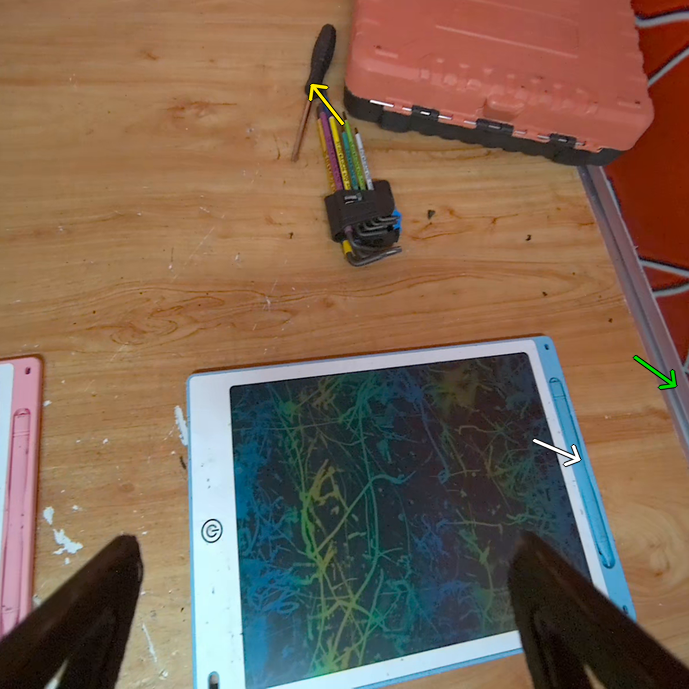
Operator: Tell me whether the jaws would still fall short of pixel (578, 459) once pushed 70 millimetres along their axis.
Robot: Yes
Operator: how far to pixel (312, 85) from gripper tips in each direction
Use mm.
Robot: Travel 19 millimetres left, 119 millimetres up and 348 millimetres forward.
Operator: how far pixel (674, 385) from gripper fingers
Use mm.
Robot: 384 millimetres in a straight line.
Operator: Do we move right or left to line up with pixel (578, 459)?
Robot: Right, that's it.
